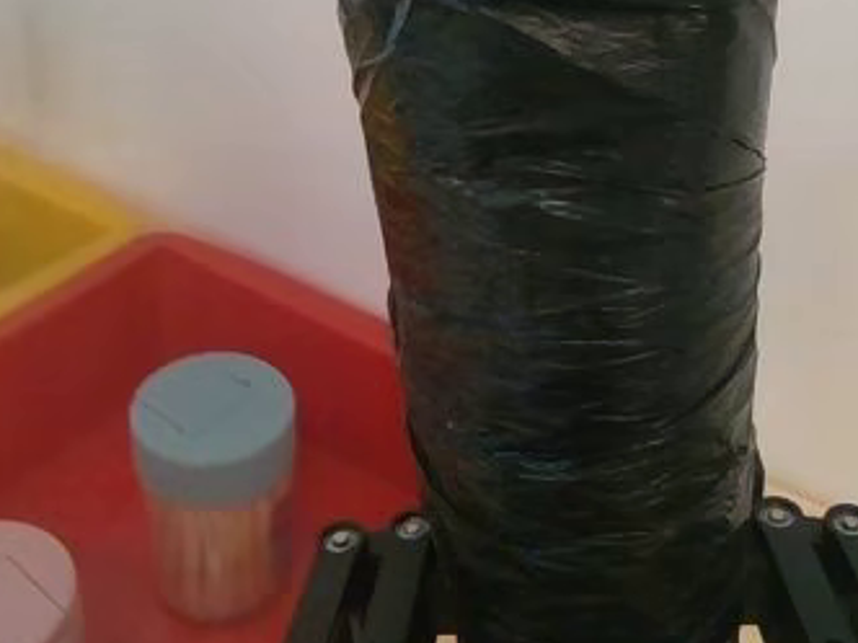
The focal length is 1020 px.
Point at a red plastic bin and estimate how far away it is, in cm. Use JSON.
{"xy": [9, 429], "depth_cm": 36.3}
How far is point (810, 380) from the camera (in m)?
0.32
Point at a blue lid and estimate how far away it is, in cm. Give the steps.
Pixel: (210, 414)
Opposite edges: (133, 431), (293, 431)
Size in pixels = 293 - 133 = 160 px
Real size ~ 4.7 cm
Distance from the camera = focal length * real size / size in pixels = 1020 * 4.7 / 160 = 30.0 cm
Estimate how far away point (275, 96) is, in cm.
37.5
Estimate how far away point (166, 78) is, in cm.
39.6
